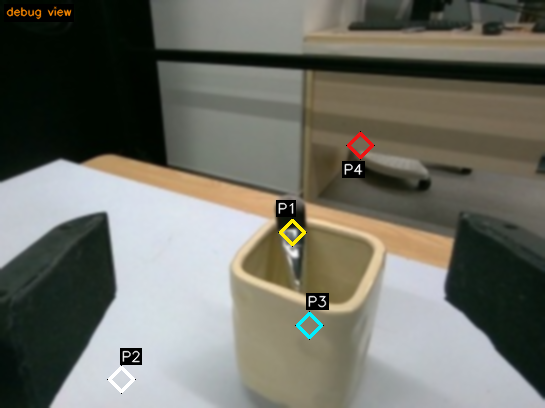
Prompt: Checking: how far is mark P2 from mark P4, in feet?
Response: 4.4 ft

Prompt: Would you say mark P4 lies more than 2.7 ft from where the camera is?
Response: yes

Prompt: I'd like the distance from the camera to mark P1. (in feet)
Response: 0.8 ft

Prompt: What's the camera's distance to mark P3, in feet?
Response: 0.6 ft

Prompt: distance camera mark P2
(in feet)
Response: 0.9 ft

